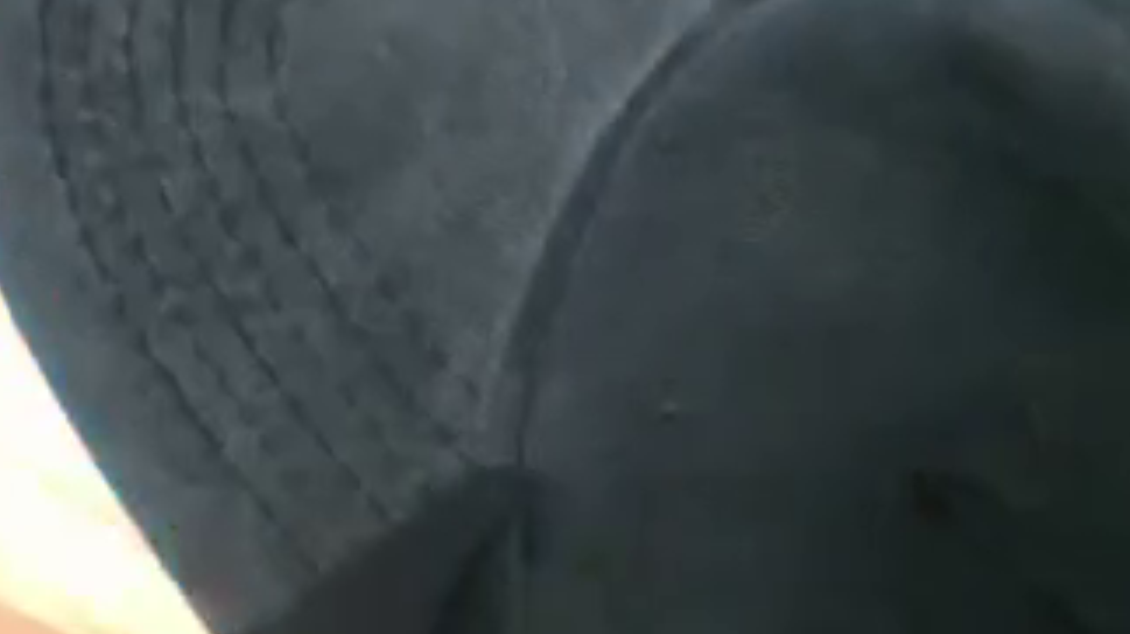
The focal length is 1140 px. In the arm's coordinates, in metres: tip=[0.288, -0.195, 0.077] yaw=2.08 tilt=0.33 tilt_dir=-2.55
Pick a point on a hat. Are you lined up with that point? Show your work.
Hat: pixel (907, 387)
Where the gripper would land: (720, 499)
Gap right in the picture ≈ 0.019 m
Gap up in the picture ≈ 0.011 m
Picture right, in the arm's axes = (cos(yaw), sin(yaw)) = (cos(2.08), sin(2.08)) = (-0.487, 0.873)
Picture up, in the arm's axes = (-sin(yaw), cos(yaw)) = (-0.873, -0.487)
Move = gap right * picture right + gap up * picture up = 0.019 * (-0.487, 0.873) + 0.011 * (-0.873, -0.487) = (-0.019, 0.011) m
Target = tip + move = (0.288, -0.195) + (-0.019, 0.011) = (0.269, -0.184) m
Length of the move = sqrt((-0.019)^2 + 0.011^2) = 0.022 m
Lined up (within 0.02 m)? 0.022 >= 0.02, so no
